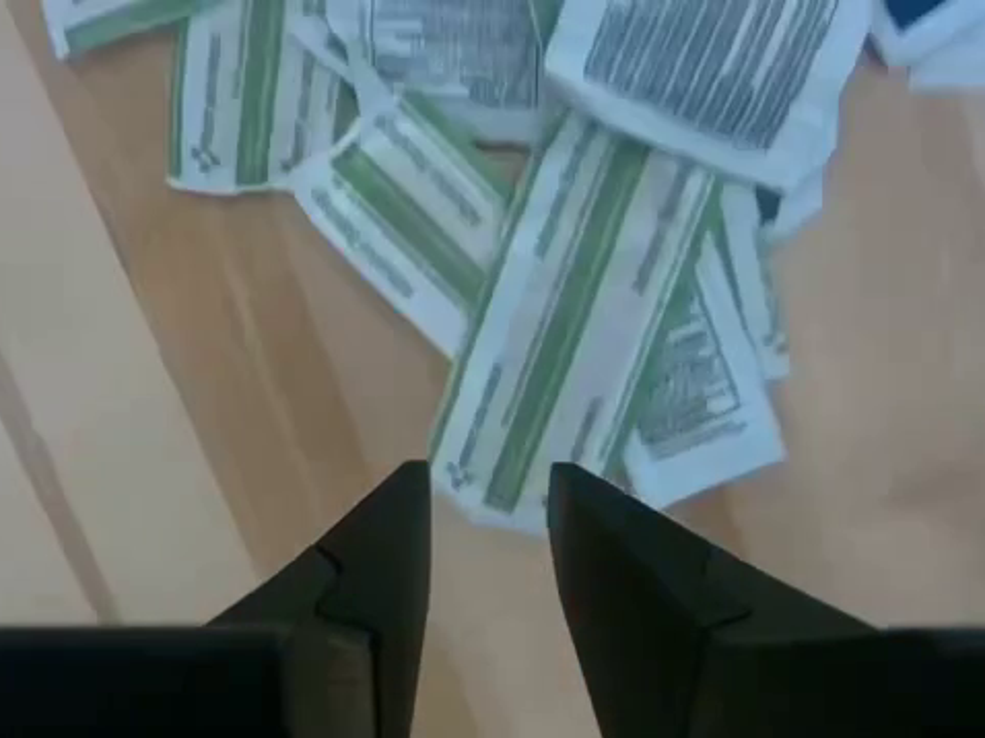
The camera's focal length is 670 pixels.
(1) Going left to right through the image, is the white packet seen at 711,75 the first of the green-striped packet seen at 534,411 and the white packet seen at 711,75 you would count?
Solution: no
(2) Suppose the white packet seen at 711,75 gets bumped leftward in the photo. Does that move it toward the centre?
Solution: yes
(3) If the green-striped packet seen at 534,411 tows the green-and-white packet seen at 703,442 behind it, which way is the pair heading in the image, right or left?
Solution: left
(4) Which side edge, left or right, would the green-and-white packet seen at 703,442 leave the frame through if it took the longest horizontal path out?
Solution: left
